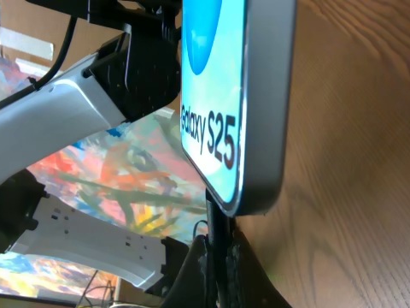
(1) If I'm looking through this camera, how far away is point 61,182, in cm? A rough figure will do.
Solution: Point 61,182 sits about 110 cm away.
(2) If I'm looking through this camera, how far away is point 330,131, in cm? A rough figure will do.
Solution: Point 330,131 sits about 39 cm away.
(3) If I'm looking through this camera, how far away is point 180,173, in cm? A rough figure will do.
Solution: Point 180,173 sits about 113 cm away.
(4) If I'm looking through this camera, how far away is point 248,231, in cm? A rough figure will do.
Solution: Point 248,231 sits about 52 cm away.
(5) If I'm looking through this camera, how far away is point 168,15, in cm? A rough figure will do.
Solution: Point 168,15 sits about 22 cm away.
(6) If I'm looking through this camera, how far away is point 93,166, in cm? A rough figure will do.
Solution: Point 93,166 sits about 106 cm away.
